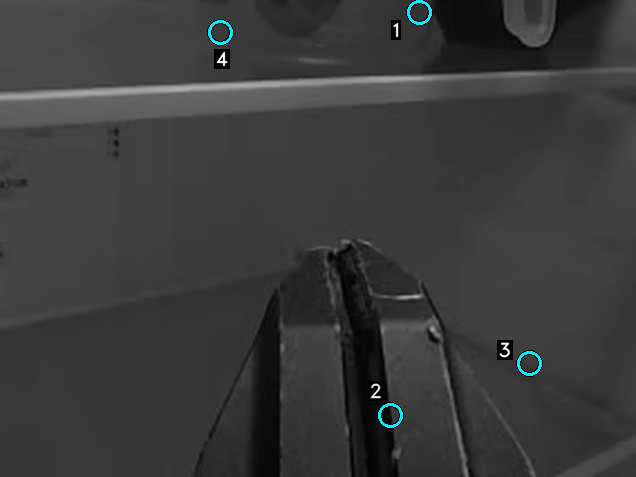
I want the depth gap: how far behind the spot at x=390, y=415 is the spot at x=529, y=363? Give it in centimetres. 41.0 cm farther.
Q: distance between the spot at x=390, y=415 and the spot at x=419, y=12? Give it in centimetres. 25.1 cm or so.
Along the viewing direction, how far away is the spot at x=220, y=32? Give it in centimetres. About 30.8 cm.
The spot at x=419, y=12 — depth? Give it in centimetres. Its depth is about 30.7 cm.
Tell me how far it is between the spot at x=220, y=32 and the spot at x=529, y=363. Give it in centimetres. About 26.6 cm apart.
